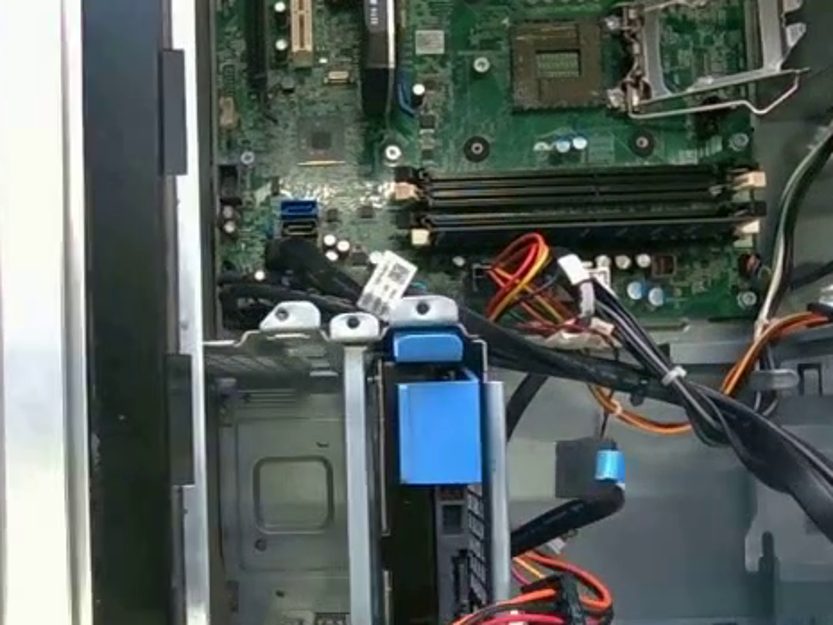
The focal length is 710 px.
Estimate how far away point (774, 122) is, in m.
0.329
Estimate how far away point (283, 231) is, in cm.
32.2
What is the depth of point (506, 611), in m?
0.181
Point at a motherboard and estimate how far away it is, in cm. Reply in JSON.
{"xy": [425, 108], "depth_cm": 32.6}
